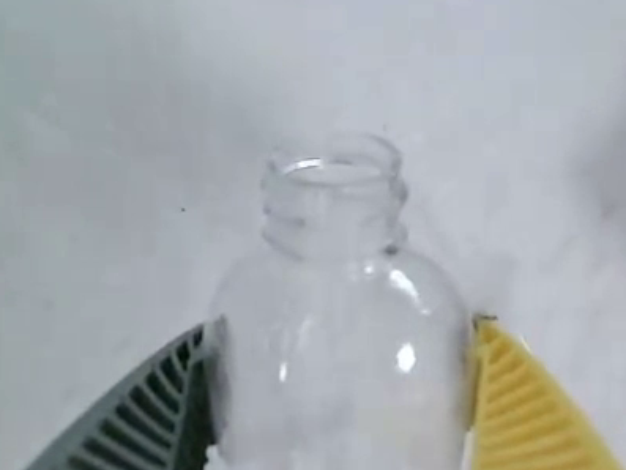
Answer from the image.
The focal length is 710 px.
Check whether the distance from the camera to point 166,171 exceeds 0.1 m. Answer in JSON. Answer: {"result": true}
What's the camera depth reading for the white bench at pixel 41,43, in meters? Answer in JSON. Answer: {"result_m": 0.218}
What's the length of the vector from the white bench at pixel 41,43 to point 604,336, in meters? Answer in JSON. Answer: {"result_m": 0.193}
For this image, determine the depth of point 506,212. Measure in meters. Answer in JSON. Answer: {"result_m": 0.224}
